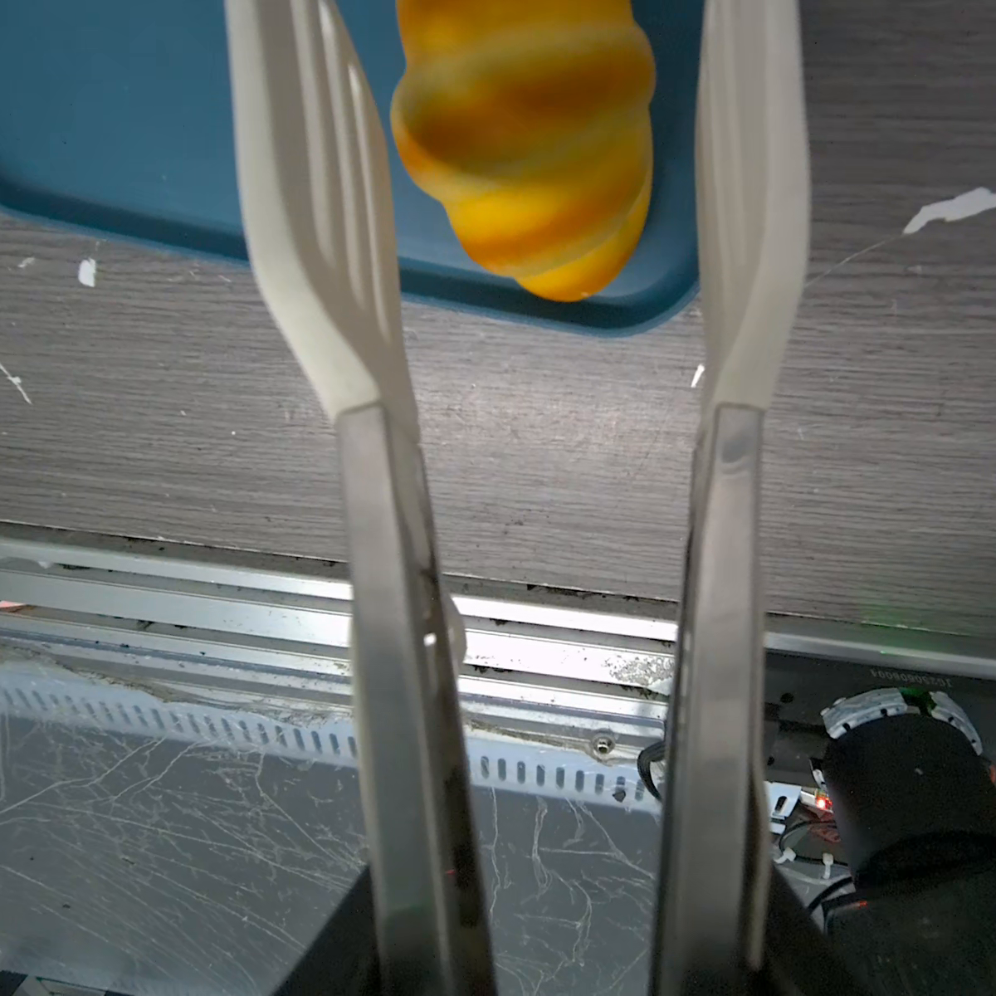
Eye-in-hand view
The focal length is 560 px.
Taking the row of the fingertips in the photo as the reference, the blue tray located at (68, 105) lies above it.
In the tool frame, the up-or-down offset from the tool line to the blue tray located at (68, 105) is 0.115 m up.
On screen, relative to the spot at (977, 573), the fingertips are lower.
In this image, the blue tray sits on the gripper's left.
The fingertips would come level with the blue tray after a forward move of 0.158 m.
